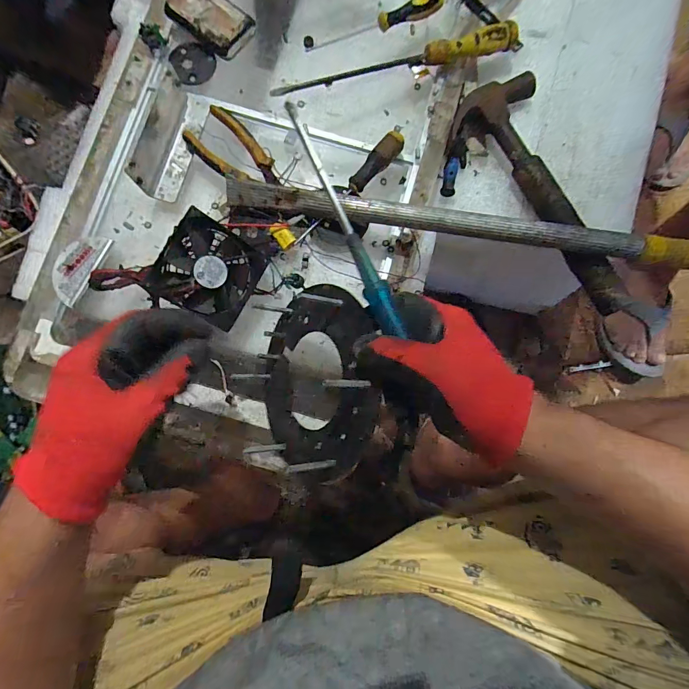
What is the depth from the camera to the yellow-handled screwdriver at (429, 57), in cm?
45.5
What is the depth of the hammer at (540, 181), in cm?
43.1
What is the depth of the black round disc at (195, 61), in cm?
46.0
